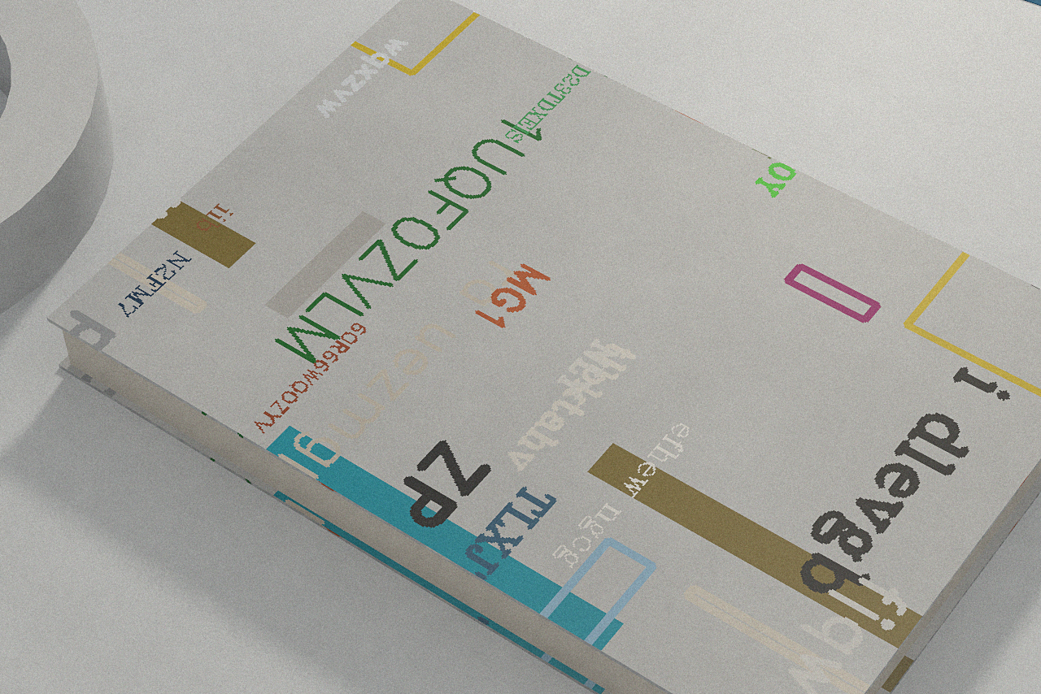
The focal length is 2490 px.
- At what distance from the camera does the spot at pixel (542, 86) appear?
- 54.5 centimetres.
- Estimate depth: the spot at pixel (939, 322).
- 50.0 centimetres.
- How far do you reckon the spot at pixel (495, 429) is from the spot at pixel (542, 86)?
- 9.6 centimetres.
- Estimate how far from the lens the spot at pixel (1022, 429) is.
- 48.2 centimetres.
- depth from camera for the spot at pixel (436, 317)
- 50.3 centimetres.
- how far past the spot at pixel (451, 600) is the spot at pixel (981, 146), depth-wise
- 7.7 centimetres.
